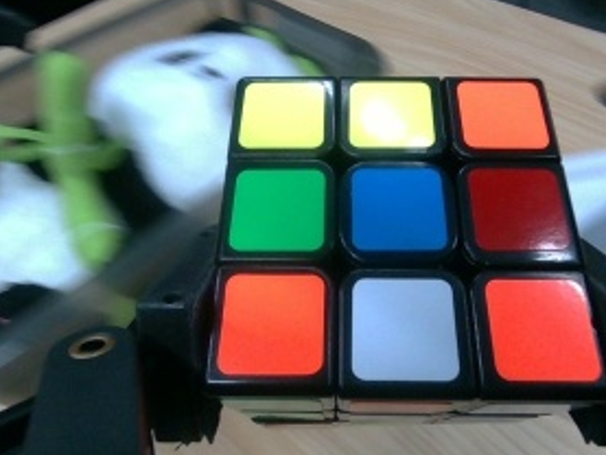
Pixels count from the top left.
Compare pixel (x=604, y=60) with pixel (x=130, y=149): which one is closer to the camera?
Pixel (x=130, y=149)
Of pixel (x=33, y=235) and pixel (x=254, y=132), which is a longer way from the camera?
Pixel (x=33, y=235)
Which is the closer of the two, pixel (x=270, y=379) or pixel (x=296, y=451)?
Pixel (x=270, y=379)
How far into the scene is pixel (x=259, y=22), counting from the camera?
Roughly 28.1 cm
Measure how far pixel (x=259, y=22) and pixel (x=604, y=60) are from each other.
Roughly 32.7 cm
